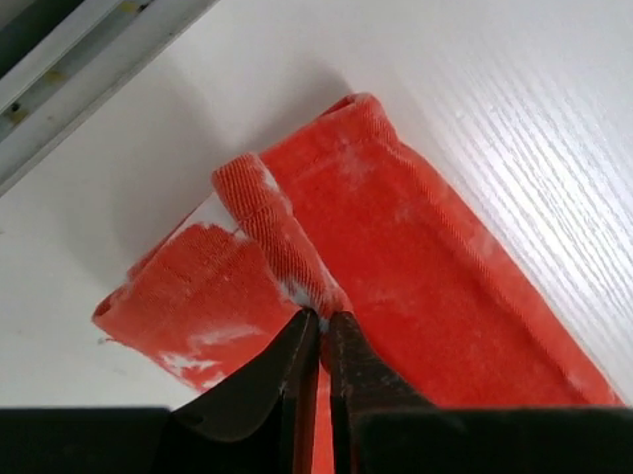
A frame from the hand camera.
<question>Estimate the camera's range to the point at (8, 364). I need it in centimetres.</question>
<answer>24.2 centimetres</answer>
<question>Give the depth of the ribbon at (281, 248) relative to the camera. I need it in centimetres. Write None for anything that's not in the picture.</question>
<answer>None</answer>
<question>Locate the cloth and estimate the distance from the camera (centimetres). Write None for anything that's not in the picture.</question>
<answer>(445, 282), 21.2 centimetres</answer>
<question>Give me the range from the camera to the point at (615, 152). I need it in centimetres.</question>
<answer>21.0 centimetres</answer>
